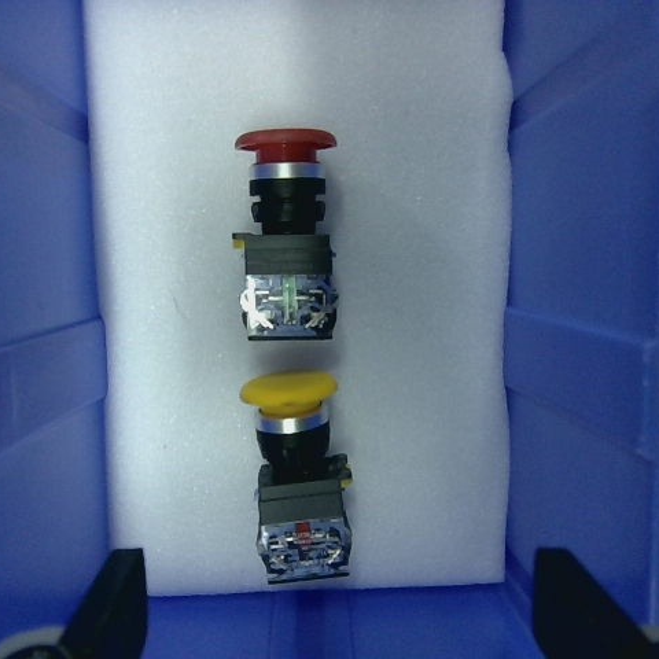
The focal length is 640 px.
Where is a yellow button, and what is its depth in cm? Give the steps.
Location: (287, 394)
Edges: (242, 399), (335, 390)
Apparent size = sqrt((335 - 242)**2 + (399 - 390)**2) = 93 px
Physical size ~ 3.6 cm
Depth = focal length * physical size / apparent size = 640 * 3.6 / 93 = 24.8 cm
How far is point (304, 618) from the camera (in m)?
0.264
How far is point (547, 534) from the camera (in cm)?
23.3
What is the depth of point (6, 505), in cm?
18.8
